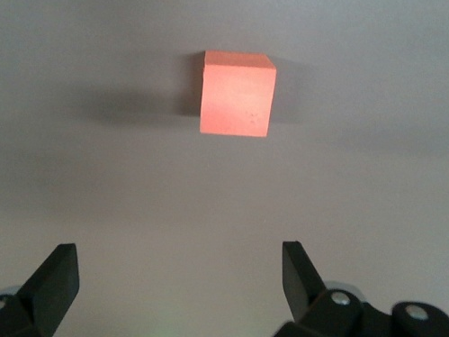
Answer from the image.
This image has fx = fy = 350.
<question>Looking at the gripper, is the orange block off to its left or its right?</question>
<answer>Right.</answer>
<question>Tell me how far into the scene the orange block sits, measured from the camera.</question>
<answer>Approx. 28.8 centimetres.</answer>
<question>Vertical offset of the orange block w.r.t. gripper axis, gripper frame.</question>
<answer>Up by 8.0 centimetres.</answer>
